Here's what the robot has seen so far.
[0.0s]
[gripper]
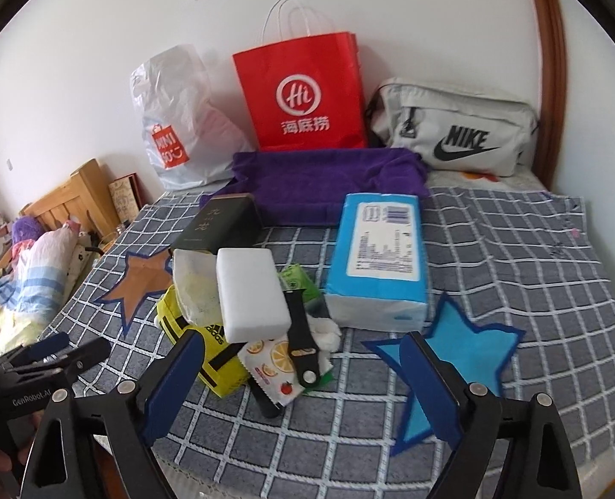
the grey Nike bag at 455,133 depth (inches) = 16
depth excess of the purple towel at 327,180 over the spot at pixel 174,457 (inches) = 12
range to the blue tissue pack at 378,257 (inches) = 9
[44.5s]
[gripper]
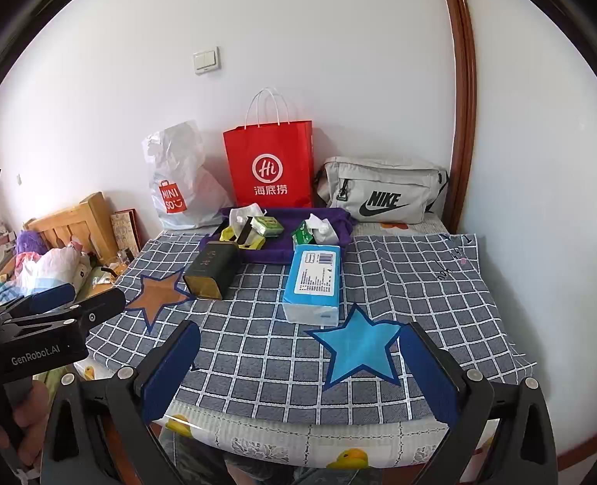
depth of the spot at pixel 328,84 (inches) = 23
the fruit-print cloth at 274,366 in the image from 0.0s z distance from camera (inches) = 8
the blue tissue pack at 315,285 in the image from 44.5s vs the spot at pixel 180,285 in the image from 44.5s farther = spot at pixel 180,285 in the image from 44.5s
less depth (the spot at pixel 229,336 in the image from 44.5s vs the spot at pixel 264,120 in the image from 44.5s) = spot at pixel 229,336 in the image from 44.5s
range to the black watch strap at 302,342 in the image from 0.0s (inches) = 9
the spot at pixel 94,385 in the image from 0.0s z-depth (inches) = 9
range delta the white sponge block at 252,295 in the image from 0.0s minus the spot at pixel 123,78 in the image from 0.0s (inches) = -13
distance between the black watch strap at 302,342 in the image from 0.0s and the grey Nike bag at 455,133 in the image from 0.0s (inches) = 18
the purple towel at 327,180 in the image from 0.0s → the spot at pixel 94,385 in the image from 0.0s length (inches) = 19
